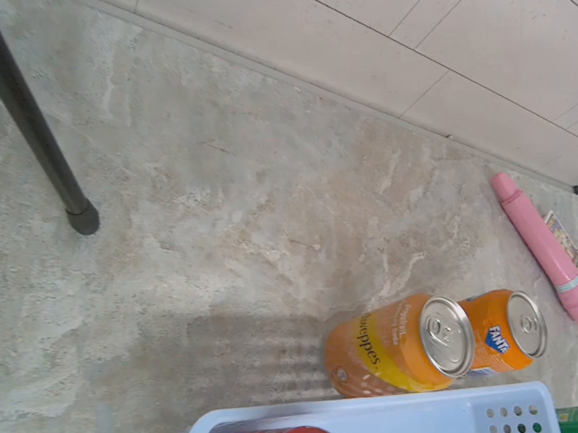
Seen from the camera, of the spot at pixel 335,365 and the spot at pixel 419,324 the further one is the spot at pixel 335,365.
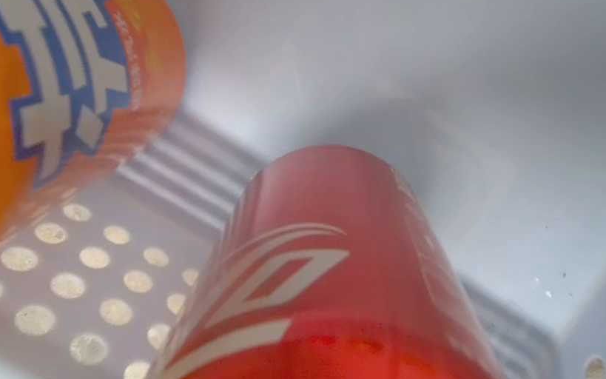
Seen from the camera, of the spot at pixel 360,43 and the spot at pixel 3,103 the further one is the spot at pixel 360,43.
